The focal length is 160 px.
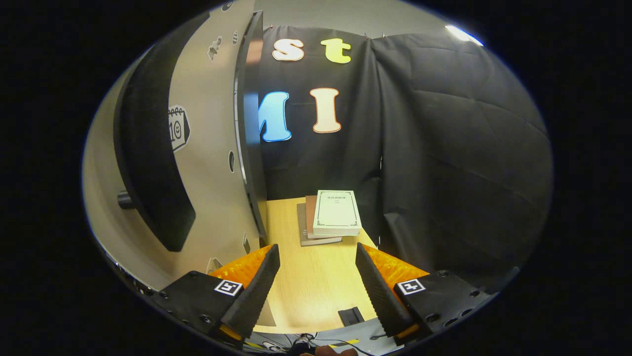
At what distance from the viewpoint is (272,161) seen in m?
0.81

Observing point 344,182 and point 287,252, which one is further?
point 344,182

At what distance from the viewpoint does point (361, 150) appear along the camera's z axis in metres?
0.88

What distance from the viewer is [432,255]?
646 millimetres

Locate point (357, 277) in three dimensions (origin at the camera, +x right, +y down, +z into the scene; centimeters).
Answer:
(13.8, 36.5, 43.0)

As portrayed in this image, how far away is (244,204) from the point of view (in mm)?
346

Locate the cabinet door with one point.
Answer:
(212,148)

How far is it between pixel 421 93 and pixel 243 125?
771mm

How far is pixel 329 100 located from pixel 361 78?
28.5 centimetres

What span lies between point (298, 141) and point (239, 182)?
56.1 centimetres

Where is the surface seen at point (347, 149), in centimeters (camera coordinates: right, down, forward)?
(18.8, -21.8, 91.5)

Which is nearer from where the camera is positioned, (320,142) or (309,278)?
(309,278)

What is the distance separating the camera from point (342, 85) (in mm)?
756

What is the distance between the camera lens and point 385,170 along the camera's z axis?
2.662 ft

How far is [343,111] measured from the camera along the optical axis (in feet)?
2.69

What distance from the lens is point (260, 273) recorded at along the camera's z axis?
0.08 meters

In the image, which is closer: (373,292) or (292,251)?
(373,292)

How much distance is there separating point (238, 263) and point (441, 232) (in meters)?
0.92
